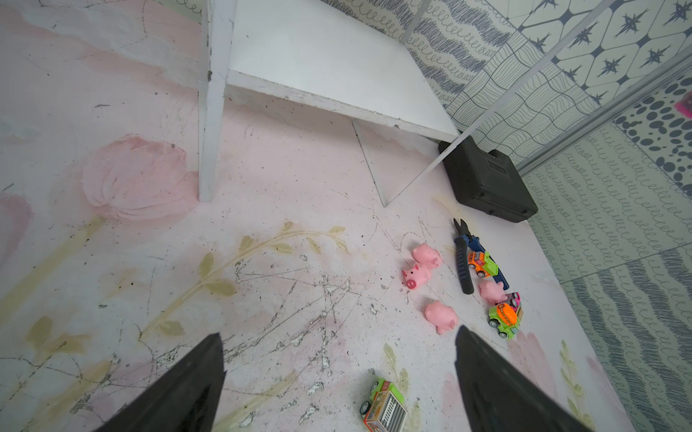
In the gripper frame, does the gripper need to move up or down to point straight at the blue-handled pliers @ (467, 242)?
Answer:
down
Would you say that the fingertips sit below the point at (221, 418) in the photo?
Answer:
nope
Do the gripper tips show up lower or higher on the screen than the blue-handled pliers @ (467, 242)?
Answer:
lower
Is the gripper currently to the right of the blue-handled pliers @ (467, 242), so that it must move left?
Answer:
nope
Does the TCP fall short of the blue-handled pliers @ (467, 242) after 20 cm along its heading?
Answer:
yep
